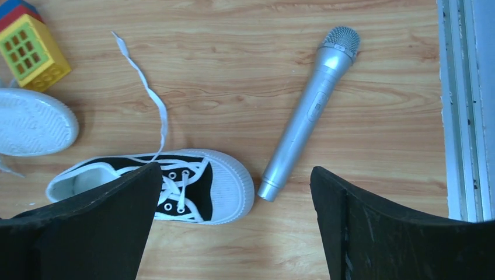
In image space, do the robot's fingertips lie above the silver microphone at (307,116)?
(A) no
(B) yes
A
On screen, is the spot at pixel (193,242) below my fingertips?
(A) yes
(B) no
A
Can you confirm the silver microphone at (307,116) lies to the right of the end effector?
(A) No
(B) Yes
B
